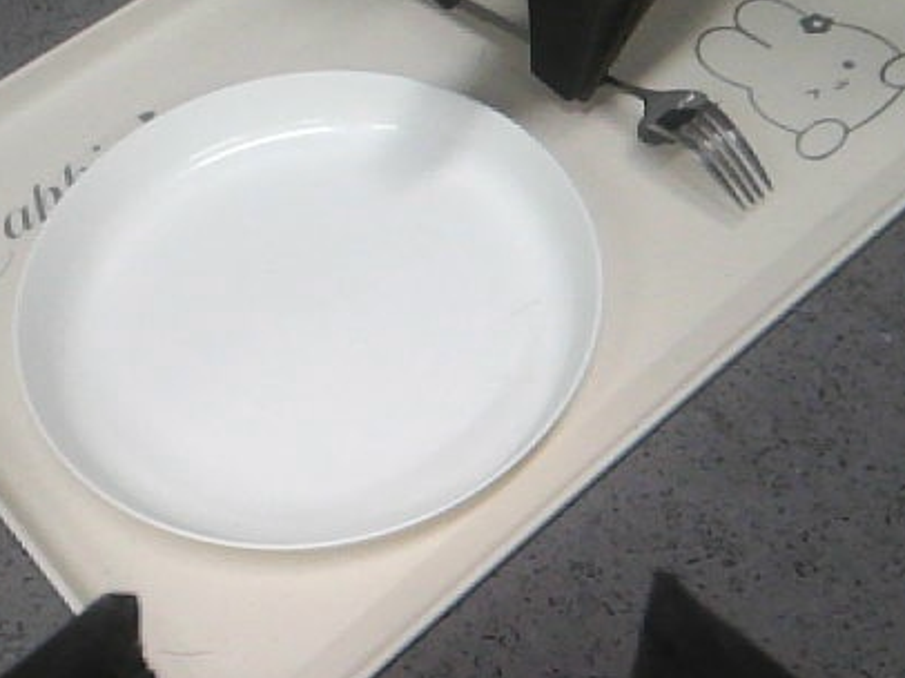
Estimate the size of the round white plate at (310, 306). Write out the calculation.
Actual size ~ 18.2 cm
Edges: (16, 310), (598, 310)
Size in the image = 598 - 16 = 582 px
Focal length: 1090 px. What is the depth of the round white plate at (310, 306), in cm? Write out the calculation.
Depth = focal length * actual size / size in the image = 1090 * 18.2 / 582 = 34.1 cm
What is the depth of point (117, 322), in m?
0.361
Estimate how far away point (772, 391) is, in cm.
33.1
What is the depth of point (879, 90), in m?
0.388
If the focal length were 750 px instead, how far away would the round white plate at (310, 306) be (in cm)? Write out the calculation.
Depth = focal length * actual size / size in the image = 750 * 18.2 / 582 = 23.5 cm
